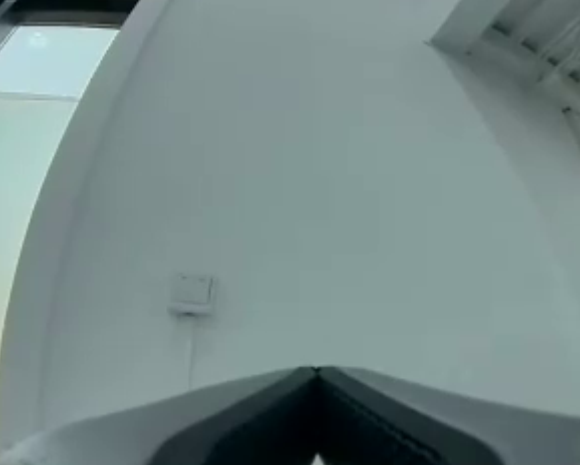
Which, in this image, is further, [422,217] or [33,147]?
[33,147]

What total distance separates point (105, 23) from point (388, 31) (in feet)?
4.47

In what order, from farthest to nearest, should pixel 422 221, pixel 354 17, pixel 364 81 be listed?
pixel 354 17 > pixel 364 81 > pixel 422 221

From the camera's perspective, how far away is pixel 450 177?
86.6 cm

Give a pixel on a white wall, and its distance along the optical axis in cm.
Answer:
[320, 95], 85.3 cm

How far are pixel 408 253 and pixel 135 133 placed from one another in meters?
0.75

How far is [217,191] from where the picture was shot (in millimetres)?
687

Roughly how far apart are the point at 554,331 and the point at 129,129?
1409mm

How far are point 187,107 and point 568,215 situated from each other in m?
1.49

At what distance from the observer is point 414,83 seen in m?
0.99

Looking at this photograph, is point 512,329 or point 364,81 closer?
point 512,329

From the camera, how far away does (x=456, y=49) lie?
1.13 metres

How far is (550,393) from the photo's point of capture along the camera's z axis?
70.0 cm

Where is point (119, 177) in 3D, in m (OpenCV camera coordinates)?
(-0.394, -0.123, 0.643)

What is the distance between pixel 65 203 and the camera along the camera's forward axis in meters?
0.58

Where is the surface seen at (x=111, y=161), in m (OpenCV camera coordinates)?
(-0.424, -0.164, 0.650)

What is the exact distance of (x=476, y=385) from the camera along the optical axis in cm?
65.9

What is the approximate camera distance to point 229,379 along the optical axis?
0.56m
